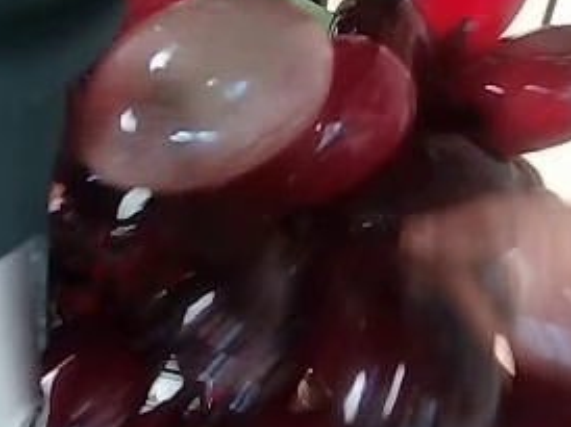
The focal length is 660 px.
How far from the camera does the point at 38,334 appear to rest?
0.078 metres

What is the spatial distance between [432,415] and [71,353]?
0.052m

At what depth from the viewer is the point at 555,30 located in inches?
5.21

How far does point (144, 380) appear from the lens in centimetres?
10.0

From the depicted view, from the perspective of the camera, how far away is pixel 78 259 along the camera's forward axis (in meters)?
0.099

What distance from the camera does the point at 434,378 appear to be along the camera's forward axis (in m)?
0.090

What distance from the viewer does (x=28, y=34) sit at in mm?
53

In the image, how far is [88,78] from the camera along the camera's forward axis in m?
0.083

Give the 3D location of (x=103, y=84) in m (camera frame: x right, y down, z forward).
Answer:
(-0.024, -0.017, 0.083)

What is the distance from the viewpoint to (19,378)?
2.99 inches

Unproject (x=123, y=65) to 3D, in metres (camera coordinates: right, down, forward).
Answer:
(-0.021, -0.019, 0.083)

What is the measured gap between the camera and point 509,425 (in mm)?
97

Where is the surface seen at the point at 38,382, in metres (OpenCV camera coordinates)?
(-0.031, 0.021, 0.082)
